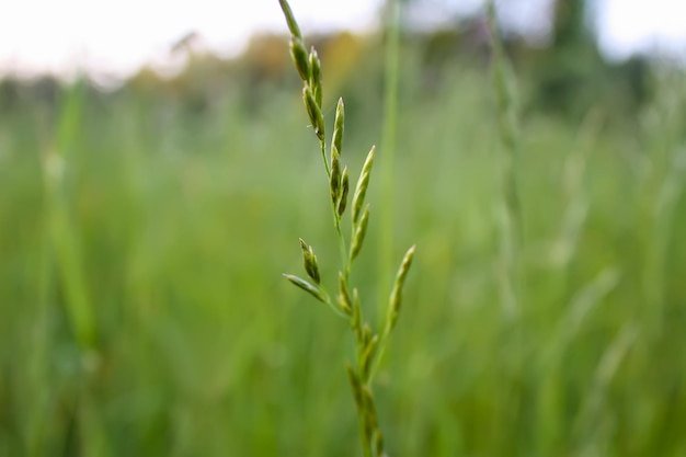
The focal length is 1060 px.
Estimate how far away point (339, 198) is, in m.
0.140
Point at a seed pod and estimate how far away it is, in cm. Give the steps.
Pixel: (399, 289)
Edge pixels: (388, 330), (413, 246)
Size in pixels = sqrt((413 - 388)**2 + (330 - 246)**2) = 88 px
True size ~ 1.3 cm
Depth = focal length * true size / size in pixels = 1060 * 1.3 / 88 = 15.7 cm
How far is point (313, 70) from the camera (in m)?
0.139
